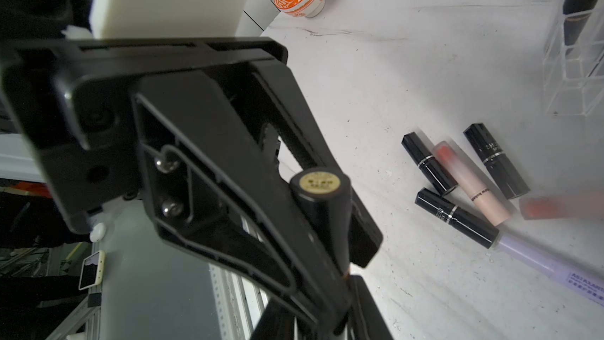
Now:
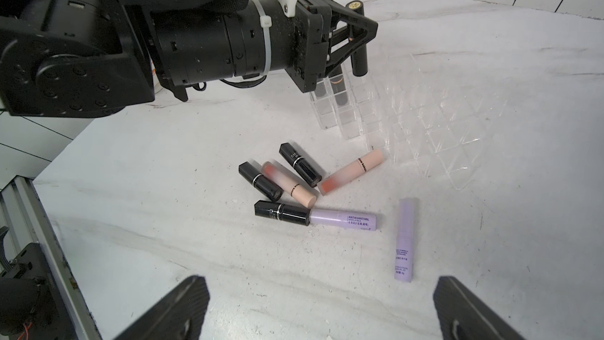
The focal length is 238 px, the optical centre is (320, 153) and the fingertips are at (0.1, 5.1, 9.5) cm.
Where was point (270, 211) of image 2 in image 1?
[439, 210]
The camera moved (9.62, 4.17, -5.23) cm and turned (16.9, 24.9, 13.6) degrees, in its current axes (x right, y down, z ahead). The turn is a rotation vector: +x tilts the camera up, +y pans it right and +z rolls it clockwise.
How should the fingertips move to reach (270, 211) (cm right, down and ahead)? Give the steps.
In image 1: (439, 210)
Lens distortion: small
With the camera's turn undone = (439, 210) rotated by (-16.9, -24.9, -13.6) degrees = (350, 261)
Parallax in x = 350 - 270 = 80 px
Pixels from centre = 350 - 320 = 30 px
Depth = (focal length × move right - pixels from centre × move ahead) / parallax = (238 × 9.62 - 30 × (-5.23)) / 80 = (2289.56 - (-156.9)) / 80 = 2446.46 / 80 = 30.6 cm
Right of the camera ≈ -6.4 cm
Down from the camera ≈ 7.0 cm
From the fingertips = (right, down, depth) - fingertips = (-6.4, 7.0, 30.6) - (0.1, 5.1, 9.5) = (-6.5, 1.9, 21.1) cm
Would closing now pinch that exact spot? no
